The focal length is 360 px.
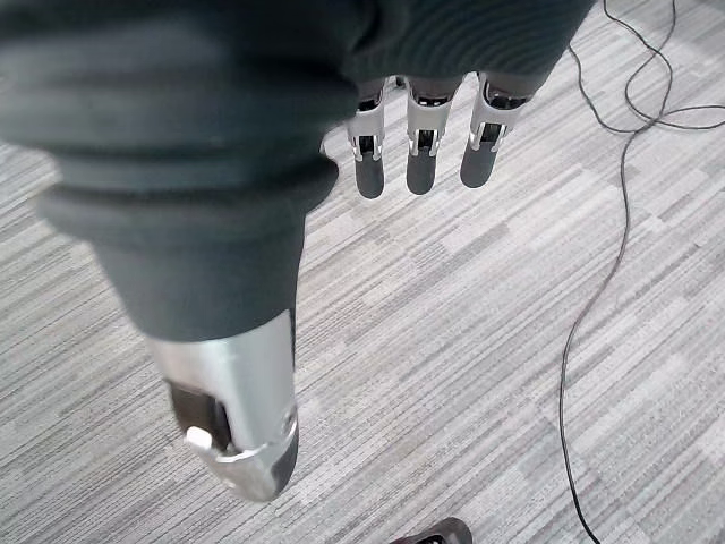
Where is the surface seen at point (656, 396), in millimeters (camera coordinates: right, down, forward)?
(472, 162, 541)

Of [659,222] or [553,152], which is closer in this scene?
[659,222]

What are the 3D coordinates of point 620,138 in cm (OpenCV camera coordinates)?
(60.1, -32.9, 78.2)

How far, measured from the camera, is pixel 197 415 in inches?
2.61

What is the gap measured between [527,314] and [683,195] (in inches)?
16.63

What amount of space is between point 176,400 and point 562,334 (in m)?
0.66

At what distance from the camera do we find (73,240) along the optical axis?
0.78 metres

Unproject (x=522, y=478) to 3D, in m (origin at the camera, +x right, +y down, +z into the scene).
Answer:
(0.253, 0.271, 0.513)

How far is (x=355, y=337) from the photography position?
63.3cm

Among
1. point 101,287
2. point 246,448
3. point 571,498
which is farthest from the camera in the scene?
point 101,287

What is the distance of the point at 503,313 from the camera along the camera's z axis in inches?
24.73

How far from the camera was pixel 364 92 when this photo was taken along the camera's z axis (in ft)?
0.44

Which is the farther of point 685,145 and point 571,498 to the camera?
point 685,145

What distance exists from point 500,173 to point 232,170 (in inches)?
32.72

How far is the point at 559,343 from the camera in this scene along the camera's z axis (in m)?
0.59

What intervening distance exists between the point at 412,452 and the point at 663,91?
3.307 feet

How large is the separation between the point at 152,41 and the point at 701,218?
0.94 m

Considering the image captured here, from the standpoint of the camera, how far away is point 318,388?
0.60 m

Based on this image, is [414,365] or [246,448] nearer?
[246,448]

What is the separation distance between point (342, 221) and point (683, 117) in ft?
2.63

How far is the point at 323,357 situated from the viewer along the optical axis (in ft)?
2.04

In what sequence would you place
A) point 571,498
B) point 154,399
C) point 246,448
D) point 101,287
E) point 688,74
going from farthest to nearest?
1. point 688,74
2. point 101,287
3. point 154,399
4. point 571,498
5. point 246,448

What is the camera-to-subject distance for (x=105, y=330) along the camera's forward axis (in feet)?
2.19
